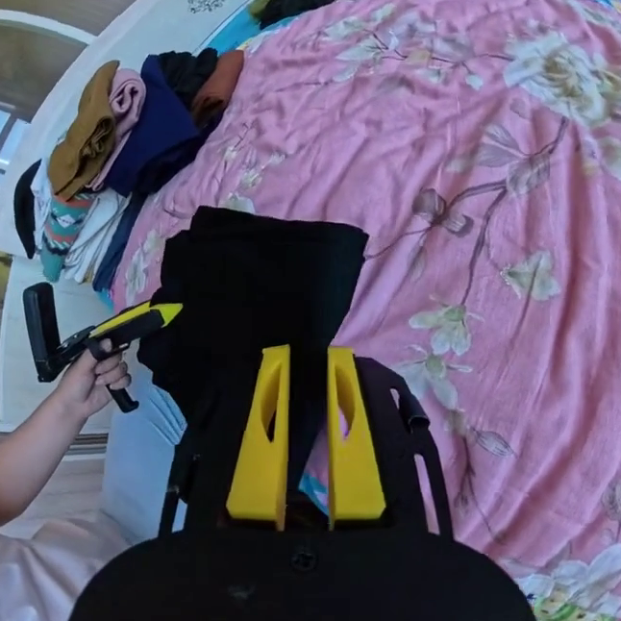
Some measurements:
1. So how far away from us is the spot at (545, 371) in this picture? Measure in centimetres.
13.8 cm
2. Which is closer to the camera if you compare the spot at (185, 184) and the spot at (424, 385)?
The spot at (424, 385)
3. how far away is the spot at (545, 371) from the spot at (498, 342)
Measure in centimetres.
4.0 cm
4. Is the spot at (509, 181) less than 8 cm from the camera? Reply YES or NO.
NO
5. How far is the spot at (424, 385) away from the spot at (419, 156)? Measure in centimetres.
21.6 cm
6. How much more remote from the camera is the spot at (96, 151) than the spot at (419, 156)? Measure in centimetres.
18.4 cm
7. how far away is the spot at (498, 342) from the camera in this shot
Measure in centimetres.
16.1 cm
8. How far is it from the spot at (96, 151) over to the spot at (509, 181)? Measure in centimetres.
70.9 cm
